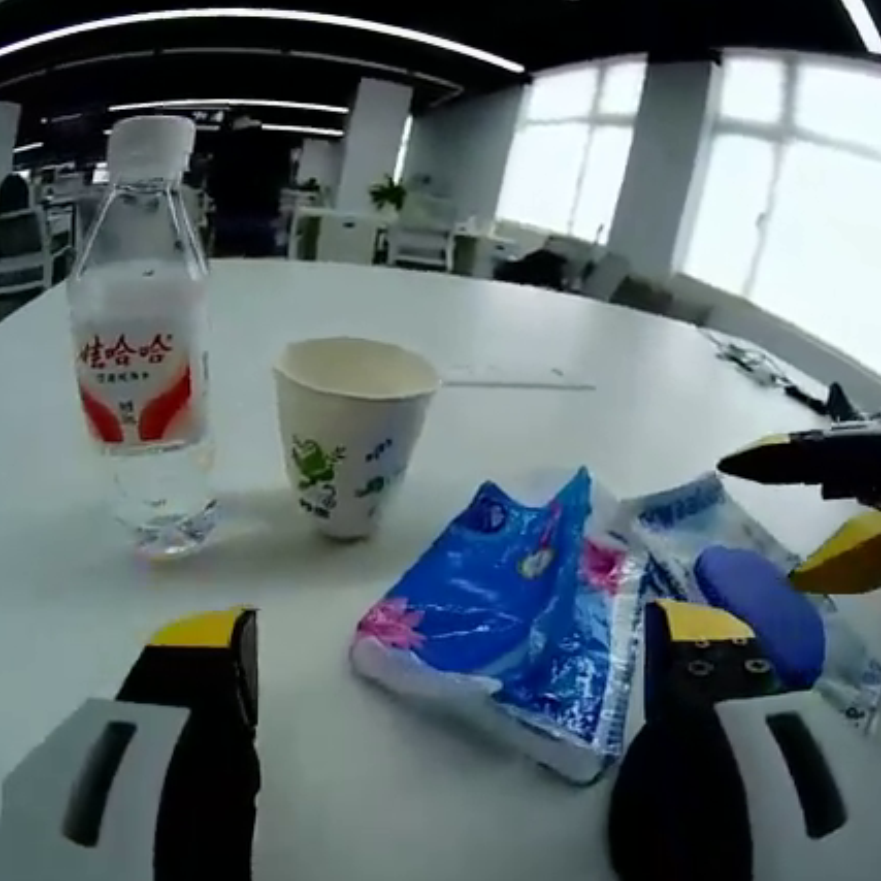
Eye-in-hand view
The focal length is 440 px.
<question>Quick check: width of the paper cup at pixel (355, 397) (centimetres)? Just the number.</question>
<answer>5.9</answer>
